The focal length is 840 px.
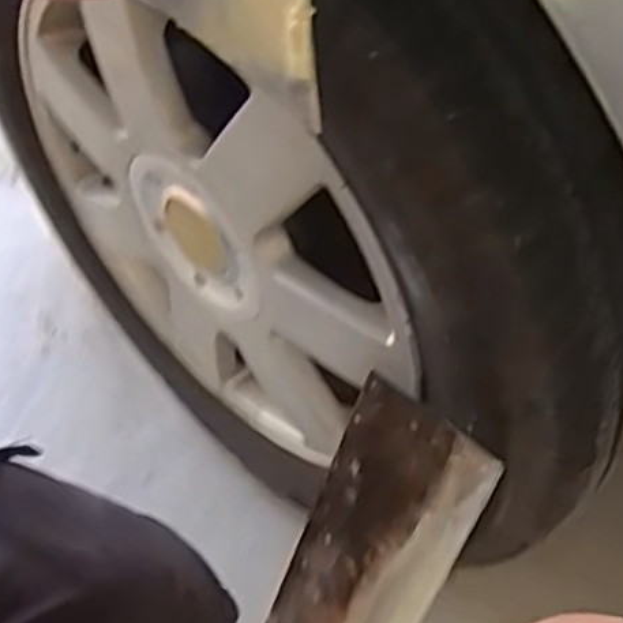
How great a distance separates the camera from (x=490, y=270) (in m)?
0.371

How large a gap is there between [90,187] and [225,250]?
0.615 ft

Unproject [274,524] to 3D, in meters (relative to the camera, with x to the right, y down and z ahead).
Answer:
(-0.035, 0.198, 0.815)

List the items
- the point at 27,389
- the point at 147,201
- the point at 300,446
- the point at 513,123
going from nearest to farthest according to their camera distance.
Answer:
the point at 513,123 < the point at 147,201 < the point at 300,446 < the point at 27,389

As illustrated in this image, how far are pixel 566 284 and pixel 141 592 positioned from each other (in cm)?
26.2

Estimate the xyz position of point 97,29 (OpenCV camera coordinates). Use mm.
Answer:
(-131, -172, 496)

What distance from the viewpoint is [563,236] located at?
36.8cm

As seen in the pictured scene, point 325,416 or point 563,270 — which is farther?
point 325,416

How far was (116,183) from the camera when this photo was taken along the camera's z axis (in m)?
0.642

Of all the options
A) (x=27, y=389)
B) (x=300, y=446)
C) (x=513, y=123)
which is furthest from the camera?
(x=27, y=389)

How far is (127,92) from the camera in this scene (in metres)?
0.527

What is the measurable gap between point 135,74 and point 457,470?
0.300m

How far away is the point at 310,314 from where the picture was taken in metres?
0.527

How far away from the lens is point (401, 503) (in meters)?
0.493

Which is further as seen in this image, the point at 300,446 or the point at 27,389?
the point at 27,389

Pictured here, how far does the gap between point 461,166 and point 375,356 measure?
0.175m

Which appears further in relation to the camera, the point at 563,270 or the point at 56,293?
the point at 56,293

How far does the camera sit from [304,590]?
56.4 centimetres

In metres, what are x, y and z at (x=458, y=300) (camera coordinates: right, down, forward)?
(0.068, -0.006, 0.392)

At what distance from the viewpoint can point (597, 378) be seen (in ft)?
1.342

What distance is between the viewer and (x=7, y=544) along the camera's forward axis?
1.452 ft

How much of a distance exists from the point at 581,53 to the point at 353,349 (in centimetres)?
30.2

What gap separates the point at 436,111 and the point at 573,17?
0.118 m
